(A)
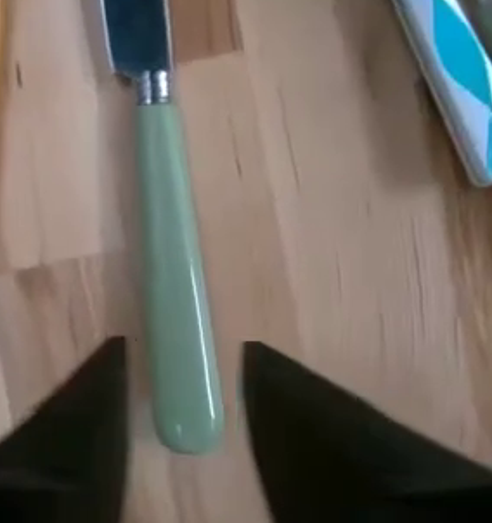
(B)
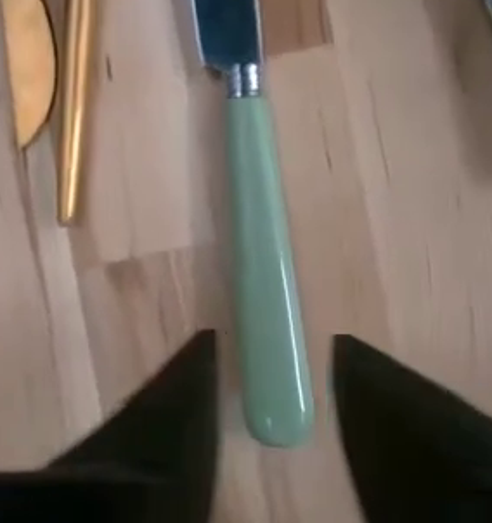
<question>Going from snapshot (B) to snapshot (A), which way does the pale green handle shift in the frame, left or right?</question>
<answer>Left.</answer>
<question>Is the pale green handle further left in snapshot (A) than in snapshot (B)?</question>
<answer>Yes.</answer>
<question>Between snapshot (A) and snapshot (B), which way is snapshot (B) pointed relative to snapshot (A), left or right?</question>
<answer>Left.</answer>
